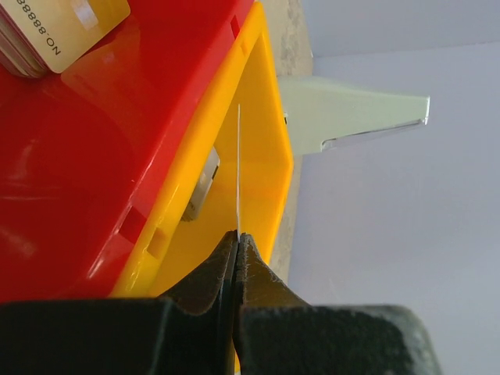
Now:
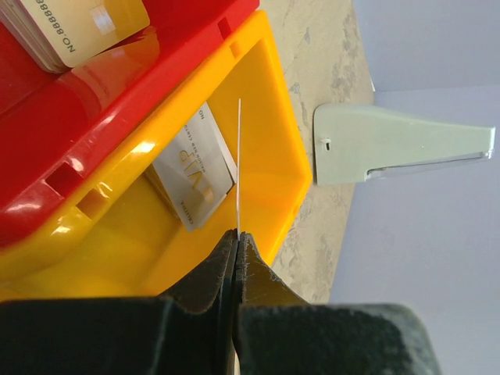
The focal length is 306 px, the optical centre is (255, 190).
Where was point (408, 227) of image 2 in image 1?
[353, 188]
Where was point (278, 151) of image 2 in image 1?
[264, 140]
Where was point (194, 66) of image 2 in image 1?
[214, 74]
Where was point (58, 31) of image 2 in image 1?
[40, 30]
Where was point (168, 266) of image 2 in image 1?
[165, 267]
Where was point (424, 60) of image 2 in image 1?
[359, 28]
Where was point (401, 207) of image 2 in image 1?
[346, 170]
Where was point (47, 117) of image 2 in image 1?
[61, 144]
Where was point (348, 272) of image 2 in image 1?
[303, 235]
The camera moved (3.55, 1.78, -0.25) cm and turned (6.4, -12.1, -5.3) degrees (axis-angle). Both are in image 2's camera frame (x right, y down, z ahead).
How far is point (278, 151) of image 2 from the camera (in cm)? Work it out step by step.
Same point in image 1: (264, 140)
Lens distortion: small
Without the rotation = (264, 140) rotated by (-6.4, 12.1, 5.3) degrees = (333, 178)
Parallax in x = 333 - 278 = 55 px
Pixels from centre = 333 - 255 = 78 px
Depth = (focal length * move right - pixels from centre * move ahead) / parallax = (306 * 3.55 - 78 * (-0.25)) / 55 = (1086.3 - (-19.5)) / 55 = 1105.8 / 55 = 20.1 cm
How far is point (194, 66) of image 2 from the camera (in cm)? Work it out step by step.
Same point in image 1: (214, 74)
Lens distortion: small
Without the rotation = (214, 74) rotated by (-6.4, 12.1, 5.3) degrees = (288, 112)
Parallax in x = 288 - 194 = 94 px
Pixels from centre = 288 - 255 = 33 px
Depth = (focal length * move right - pixels from centre * move ahead) / parallax = (306 * 3.55 - 33 * (-0.25)) / 94 = (1086.3 - (-8.25)) / 94 = 1094.55 / 94 = 11.6 cm
